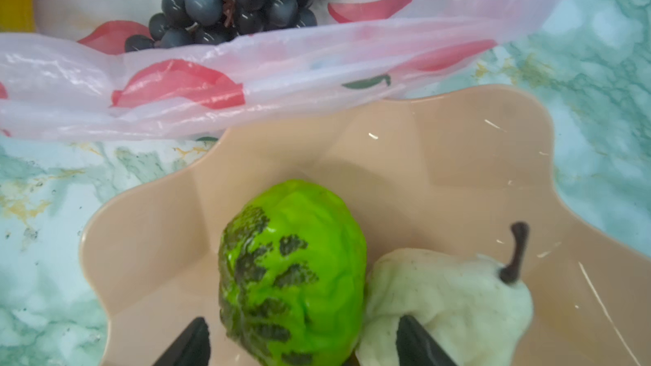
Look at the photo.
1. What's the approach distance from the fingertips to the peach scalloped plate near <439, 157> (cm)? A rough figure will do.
7 cm
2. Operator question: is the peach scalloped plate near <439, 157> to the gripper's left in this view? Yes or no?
no
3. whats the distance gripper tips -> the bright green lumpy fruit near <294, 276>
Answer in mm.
20 mm
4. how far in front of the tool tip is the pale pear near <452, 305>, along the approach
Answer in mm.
7 mm
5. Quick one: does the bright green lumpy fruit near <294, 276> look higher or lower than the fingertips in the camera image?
higher
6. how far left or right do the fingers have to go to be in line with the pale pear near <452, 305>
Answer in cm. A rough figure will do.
6 cm right
